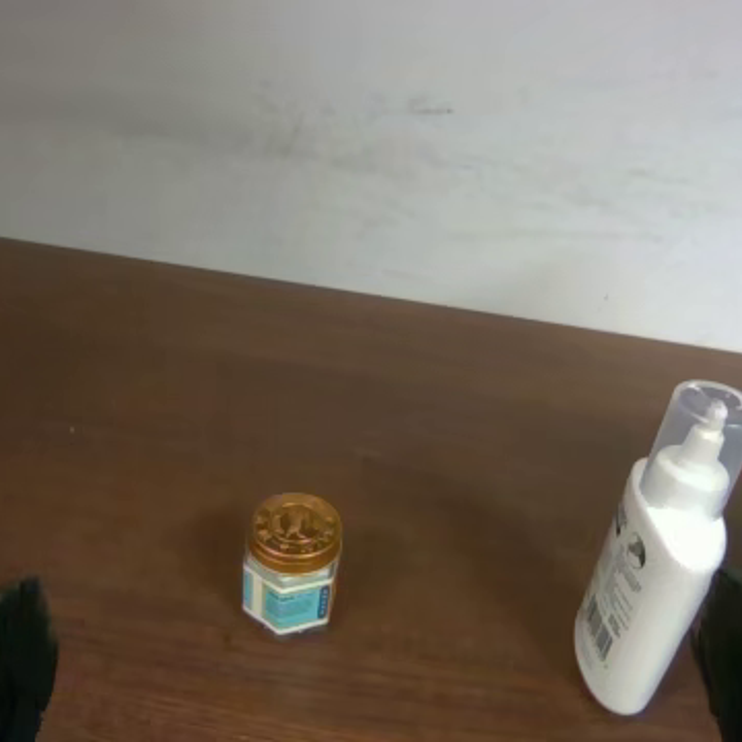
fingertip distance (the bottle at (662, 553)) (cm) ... 17.0
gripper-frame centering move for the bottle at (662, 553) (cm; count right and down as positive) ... [9.7, 8.6]
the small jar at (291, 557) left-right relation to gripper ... left
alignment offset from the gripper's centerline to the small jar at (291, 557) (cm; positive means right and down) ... [-3.6, 11.3]
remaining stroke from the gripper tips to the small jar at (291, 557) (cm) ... 13.8
